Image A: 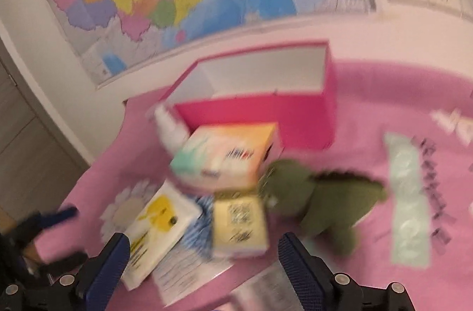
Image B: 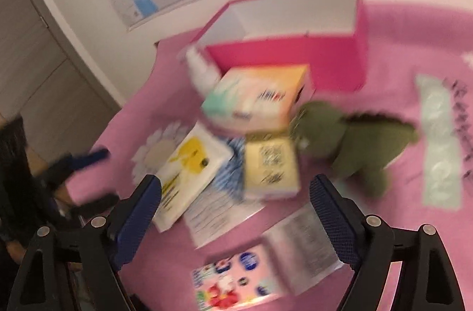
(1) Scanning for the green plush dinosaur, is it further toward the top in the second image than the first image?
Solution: Yes.
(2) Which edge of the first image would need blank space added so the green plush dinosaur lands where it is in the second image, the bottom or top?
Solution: Bottom.
